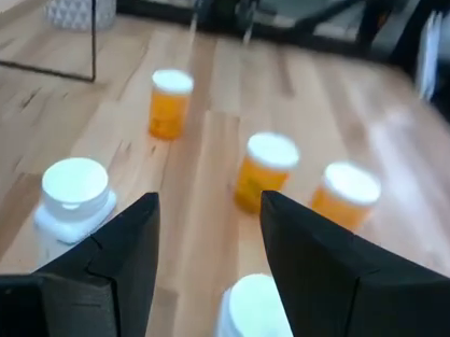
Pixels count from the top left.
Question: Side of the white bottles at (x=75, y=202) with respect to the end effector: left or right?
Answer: left

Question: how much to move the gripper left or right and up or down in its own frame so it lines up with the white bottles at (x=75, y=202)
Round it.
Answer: 7 centimetres left and 4 centimetres down

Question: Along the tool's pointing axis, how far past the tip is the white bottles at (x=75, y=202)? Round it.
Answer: about 8 centimetres

